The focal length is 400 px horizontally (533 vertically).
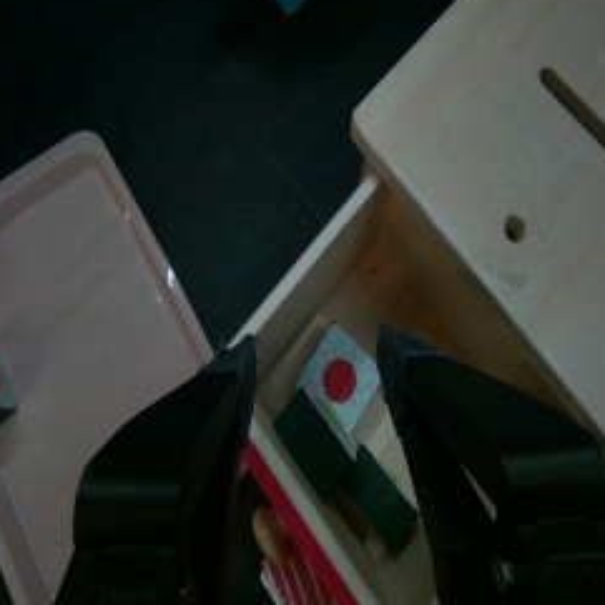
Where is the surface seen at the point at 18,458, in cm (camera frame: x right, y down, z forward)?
(-17.0, 7.0, 23.2)

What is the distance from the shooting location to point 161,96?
0.293 meters

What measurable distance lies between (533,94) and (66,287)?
0.276 meters

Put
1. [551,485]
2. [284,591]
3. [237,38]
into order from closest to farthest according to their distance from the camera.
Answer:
[551,485] < [284,591] < [237,38]

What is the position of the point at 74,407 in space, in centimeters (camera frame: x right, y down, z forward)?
(-14.0, 4.9, 23.9)

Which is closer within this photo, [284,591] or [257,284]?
[284,591]

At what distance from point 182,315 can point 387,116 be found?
152 mm

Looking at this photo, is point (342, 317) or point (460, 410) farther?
point (342, 317)

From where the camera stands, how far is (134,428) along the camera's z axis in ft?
0.279

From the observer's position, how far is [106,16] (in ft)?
1.024

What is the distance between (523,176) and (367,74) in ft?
0.553

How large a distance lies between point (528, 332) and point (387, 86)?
3.67 inches

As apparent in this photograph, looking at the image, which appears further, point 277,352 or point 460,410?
point 277,352

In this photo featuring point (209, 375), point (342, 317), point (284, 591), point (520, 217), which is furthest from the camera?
point (342, 317)

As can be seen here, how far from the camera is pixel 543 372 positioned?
148mm

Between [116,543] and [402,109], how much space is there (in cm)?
15.3

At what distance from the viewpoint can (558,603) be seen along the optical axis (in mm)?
64

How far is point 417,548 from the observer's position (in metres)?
0.216

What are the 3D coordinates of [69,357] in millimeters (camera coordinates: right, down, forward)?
(-148, 26, 246)

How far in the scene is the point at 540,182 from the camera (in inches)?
6.23

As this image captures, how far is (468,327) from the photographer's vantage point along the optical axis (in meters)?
0.206

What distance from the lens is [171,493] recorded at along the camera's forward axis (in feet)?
0.231

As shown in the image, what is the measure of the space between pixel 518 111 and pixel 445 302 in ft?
0.260
